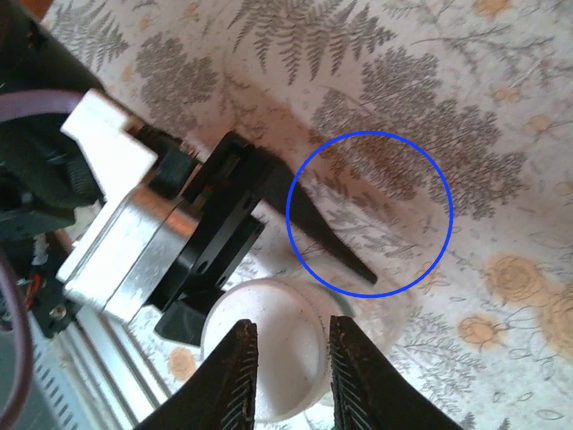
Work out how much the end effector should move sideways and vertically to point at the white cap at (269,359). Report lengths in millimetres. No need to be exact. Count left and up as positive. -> (7, -4)
